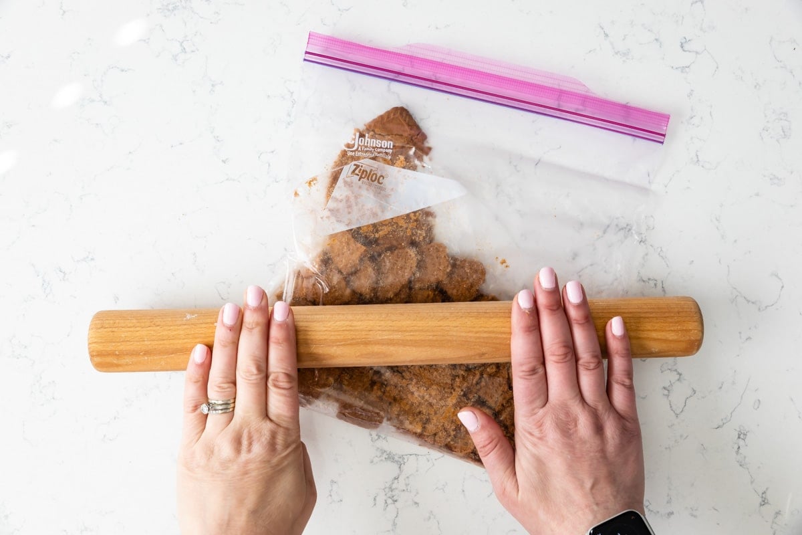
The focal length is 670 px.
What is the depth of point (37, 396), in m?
0.506
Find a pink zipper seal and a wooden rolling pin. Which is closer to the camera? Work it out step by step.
Pink zipper seal: pixel (486, 83), depth ≈ 49.4 cm
Wooden rolling pin: pixel (382, 331), depth ≈ 43.6 cm
Depths: 43.6 < 49.4
Closer to the camera: wooden rolling pin
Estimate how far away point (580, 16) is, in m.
0.508
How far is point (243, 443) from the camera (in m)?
0.442
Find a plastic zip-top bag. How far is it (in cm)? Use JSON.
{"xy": [452, 209], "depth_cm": 47.9}
